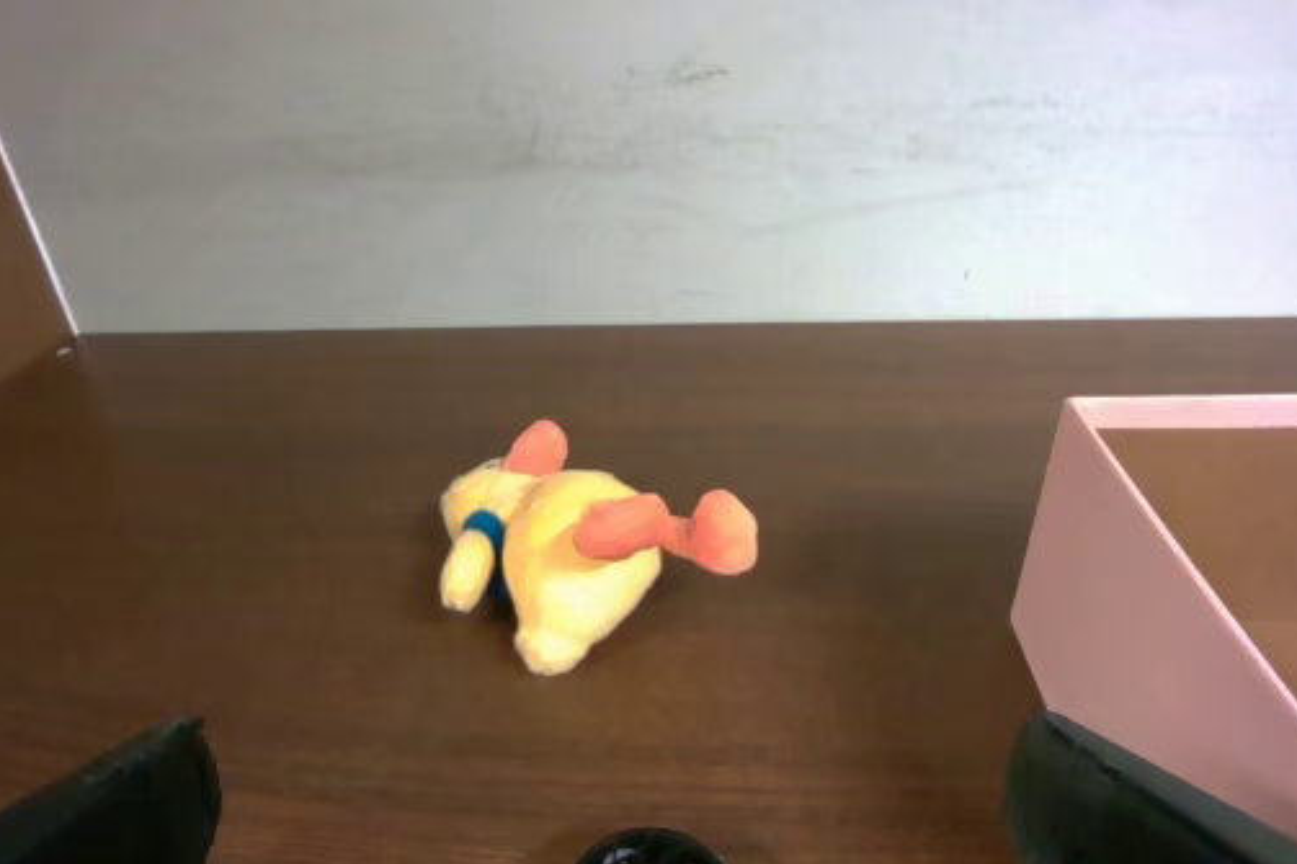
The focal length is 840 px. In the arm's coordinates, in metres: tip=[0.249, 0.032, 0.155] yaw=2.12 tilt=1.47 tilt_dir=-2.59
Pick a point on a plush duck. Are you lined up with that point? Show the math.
Plush duck: pixel (558, 532)
Going straight down, the gripper lands: below the image
Offset right in the image: about -0.029 m
Offset up in the image: about 0.195 m
Image right, in the arm's axes = (cos(yaw), sin(yaw)) = (cos(2.12), sin(2.12)) = (-0.522, 0.853)
Image up, in the arm's axes = (-sin(yaw), cos(yaw)) = (-0.853, -0.522)
Move = offset right * image right + offset up * image up = -0.029 * (-0.522, 0.853) + 0.195 * (-0.853, -0.522) = (-0.151, -0.127) m
Target = tip + move = (0.249, 0.032) + (-0.151, -0.127) = (0.098, -0.095) m
Distance to move = sqrt((-0.151)^2 + (-0.127)^2) = 0.197 m
Lined up (within 0.02 m)? 0.197 >= 0.02, so no
